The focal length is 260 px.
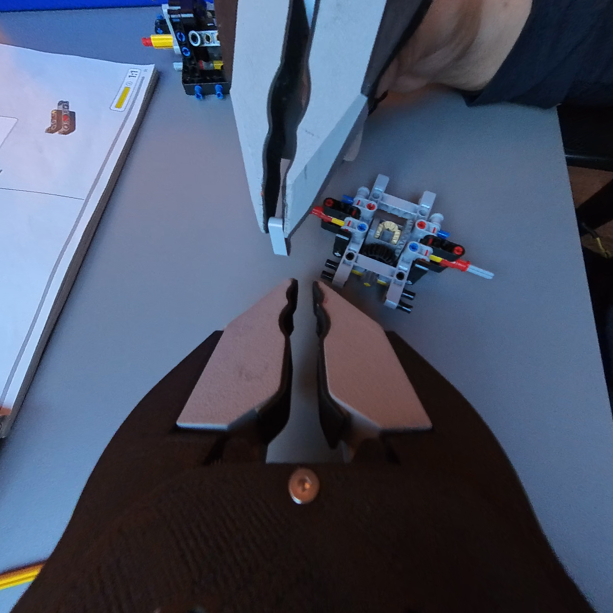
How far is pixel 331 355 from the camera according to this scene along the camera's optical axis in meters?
0.085

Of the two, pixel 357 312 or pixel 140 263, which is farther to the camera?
pixel 140 263

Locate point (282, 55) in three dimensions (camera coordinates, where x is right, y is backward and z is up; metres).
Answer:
(-0.010, -0.106, 0.103)

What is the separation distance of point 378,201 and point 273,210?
76 mm

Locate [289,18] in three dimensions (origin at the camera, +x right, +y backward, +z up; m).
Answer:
(-0.007, -0.102, 0.114)

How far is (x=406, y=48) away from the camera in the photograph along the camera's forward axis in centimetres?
14.0

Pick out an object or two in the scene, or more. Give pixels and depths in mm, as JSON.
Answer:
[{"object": "black block assembly", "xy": [199, 56], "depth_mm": 201}, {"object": "grey tabletop", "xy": [185, 252], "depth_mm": 167}, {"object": "open instruction booklet", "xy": [66, 185], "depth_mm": 170}, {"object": "grey geared frame assembly", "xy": [388, 242], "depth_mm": 159}]

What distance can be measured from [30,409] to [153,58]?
0.903ft

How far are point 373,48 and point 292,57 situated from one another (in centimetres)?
3.7

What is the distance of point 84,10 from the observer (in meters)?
0.229

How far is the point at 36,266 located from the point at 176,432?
0.539 feet

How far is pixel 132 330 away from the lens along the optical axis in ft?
0.492

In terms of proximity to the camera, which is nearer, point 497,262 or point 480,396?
point 480,396

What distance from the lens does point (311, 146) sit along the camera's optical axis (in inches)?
4.26

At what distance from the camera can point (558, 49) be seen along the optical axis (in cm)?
18.9

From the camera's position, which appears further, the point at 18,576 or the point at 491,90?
the point at 491,90

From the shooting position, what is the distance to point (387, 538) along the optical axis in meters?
0.043

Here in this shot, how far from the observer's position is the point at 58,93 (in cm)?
19.3
